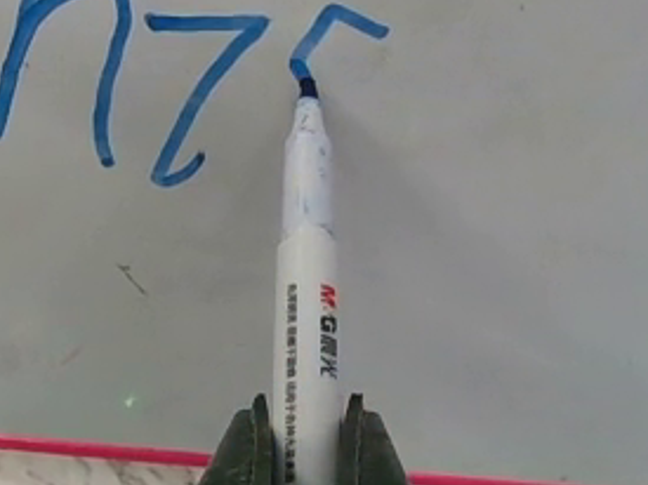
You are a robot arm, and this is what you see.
Report the depth value at the spot at pixel (484, 92). Around 155 millimeters
Tell me if the spot at pixel (272, 462) is nearer to the camera than 70 millimeters. No
Depth comparison between the spot at pixel (517, 481) and the spot at pixel (375, 69): which is farther? The spot at pixel (517, 481)
What's the distance to the spot at pixel (175, 52) from the camera position? Around 153 millimeters
For my depth test, please say which of the spot at pixel (639, 380) and the spot at pixel (57, 109) is the farther object. The spot at pixel (639, 380)
Estimate, in the real 3D scene, the distance from the spot at pixel (57, 109) to the spot at pixel (639, 380). Around 137 millimeters
I'd like to know the distance between the spot at pixel (375, 69) and the spot at pixel (517, 481). Around 132 millimeters
